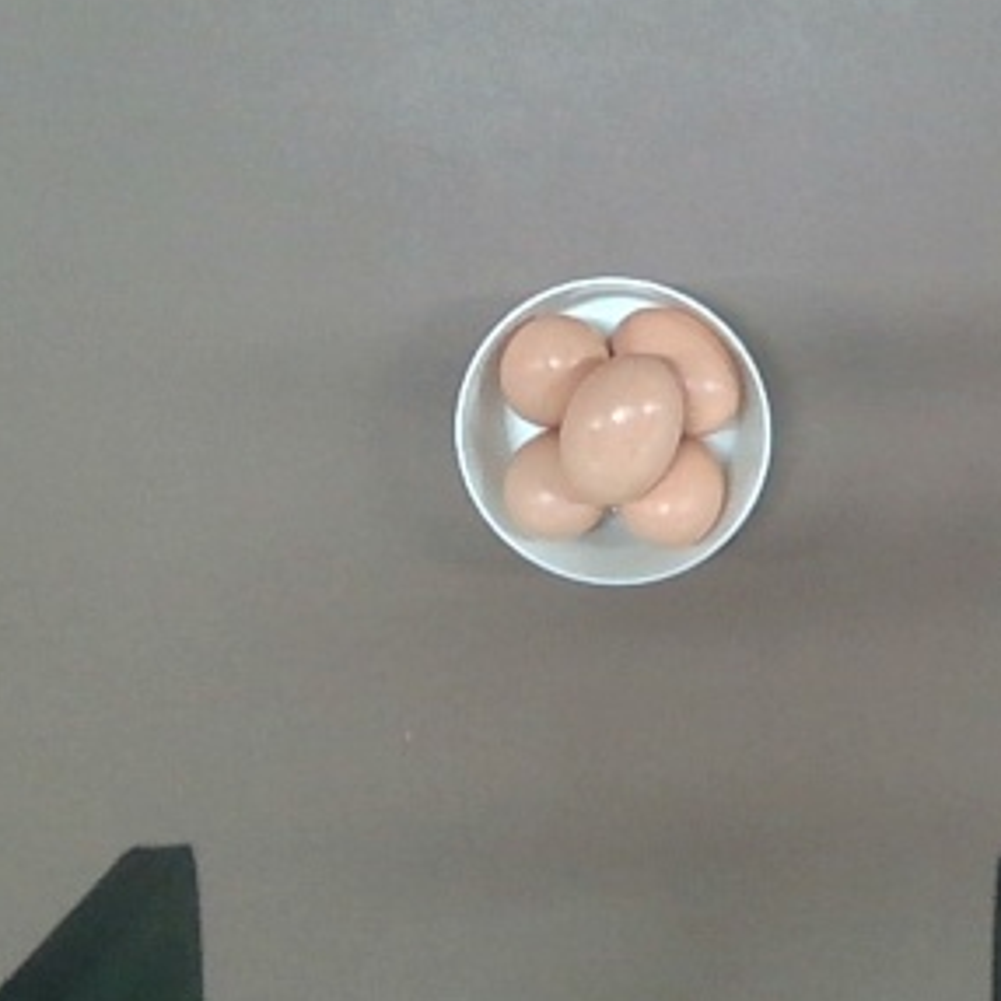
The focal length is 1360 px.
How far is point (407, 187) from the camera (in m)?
0.54
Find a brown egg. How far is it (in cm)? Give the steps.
Pixel: (663, 330)
Edge pixels: (637, 312), (734, 418)
Span in pixels = sqrt((734 - 637)^2 + (418 - 312)^2) = 144 px
Actual span ≈ 5.4 cm
Distance from the camera = focal length * actual span / span in pixels = 1360 * 5.4 / 144 = 51.0 cm
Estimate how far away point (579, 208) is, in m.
0.54
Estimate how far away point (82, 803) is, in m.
0.60
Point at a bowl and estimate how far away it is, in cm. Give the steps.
Pixel: (491, 428)
Edge pixels: (456, 432), (768, 432)
Span in pixels = 768 - 456 = 312 px
Actual span ≈ 12.0 cm
Distance from the camera = focal length * actual span / span in pixels = 1360 * 12.0 / 312 = 52.3 cm
